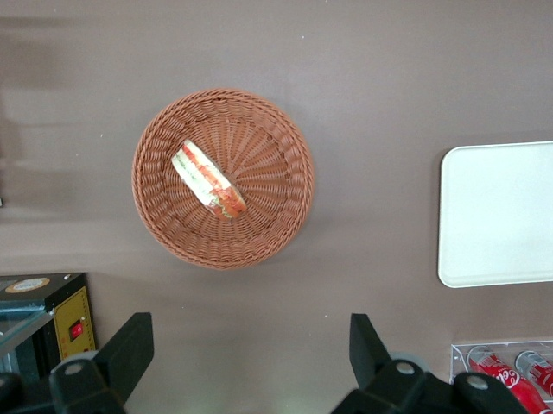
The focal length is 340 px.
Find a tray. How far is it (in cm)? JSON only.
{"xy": [498, 216], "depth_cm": 61.9}
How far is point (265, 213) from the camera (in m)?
0.596
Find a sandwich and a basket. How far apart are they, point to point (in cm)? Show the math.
Sandwich: pixel (209, 180), depth ≈ 48.7 cm
Basket: pixel (277, 165), depth ≈ 58.5 cm
Gap in the image plane ≈ 10.5 cm
Depth gap = 58.5 − 48.7 = 9.8 cm
Total distance = √(gap in the image plane² + depth gap²) = √(10.5² + 9.8²) = 14.4 cm
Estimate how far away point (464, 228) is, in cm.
62.2
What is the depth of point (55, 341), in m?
0.521
